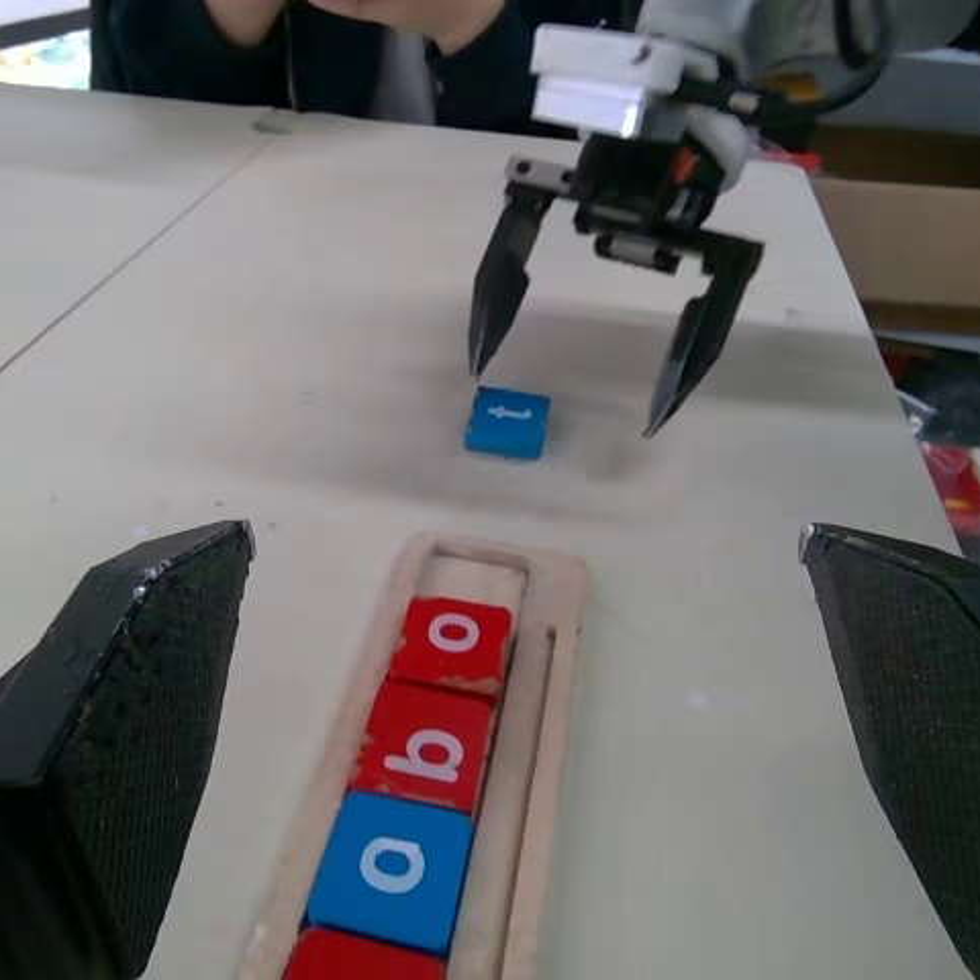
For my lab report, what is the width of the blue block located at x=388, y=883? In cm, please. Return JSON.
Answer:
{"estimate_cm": 3.0}
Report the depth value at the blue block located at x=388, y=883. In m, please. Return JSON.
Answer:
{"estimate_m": 0.170}
